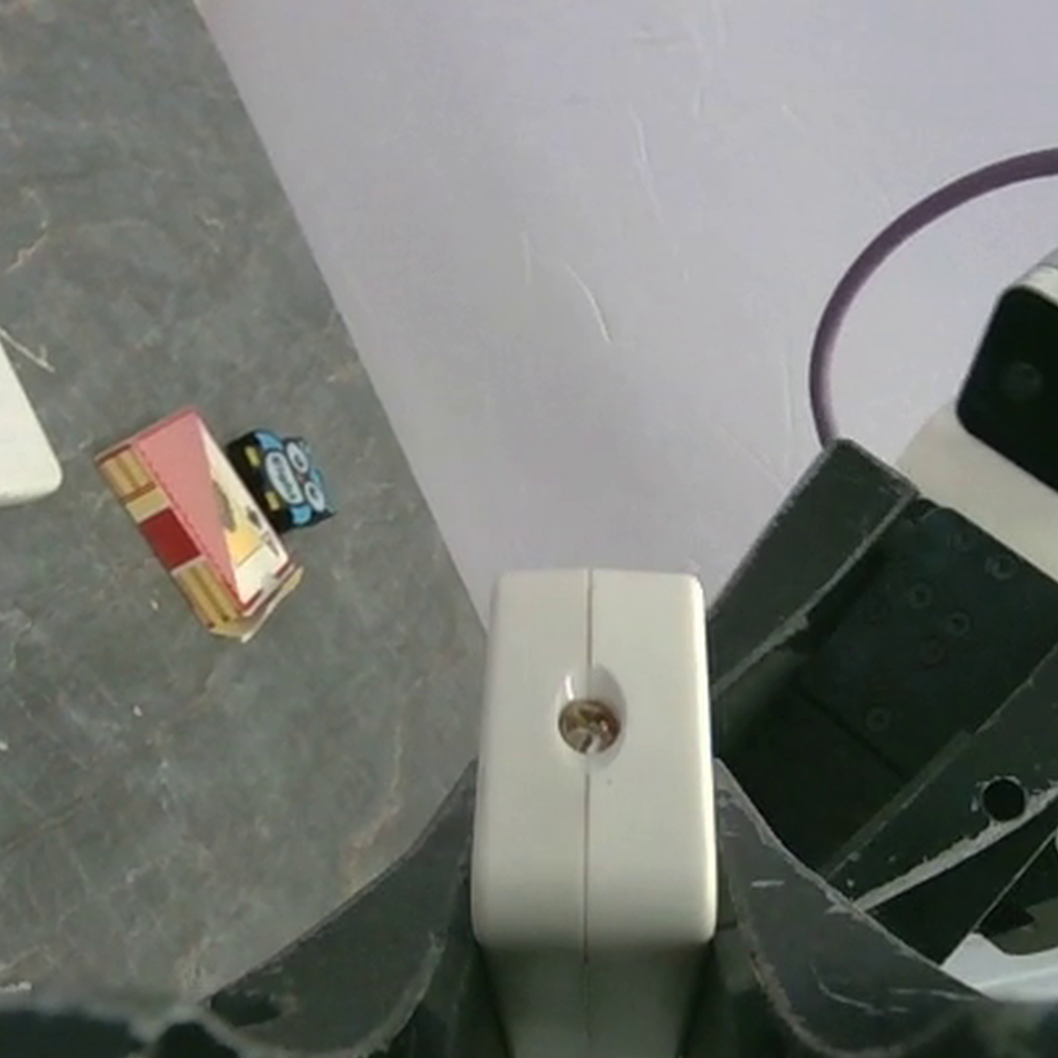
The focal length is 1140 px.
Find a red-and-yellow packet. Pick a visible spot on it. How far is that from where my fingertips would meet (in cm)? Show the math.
Where the fingertips would meet: at (598, 777), depth: about 14.9 cm
Red-and-yellow packet: at (196, 527), depth: about 50.7 cm
Ahead = object depth - fingertip depth = 50.7 - 14.9 = 35.8 cm
Right of the fingertips: about -18.4 cm
Down from the fingertips: about -6.6 cm
Distance = sqrt(ahead^2 + right^2 + down^2) = sqrt(35.8^2 + (-18.4)^2 + (-6.6)^2) = 40.8 cm
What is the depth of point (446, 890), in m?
0.10
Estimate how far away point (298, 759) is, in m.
0.55
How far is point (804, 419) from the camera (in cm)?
80.2
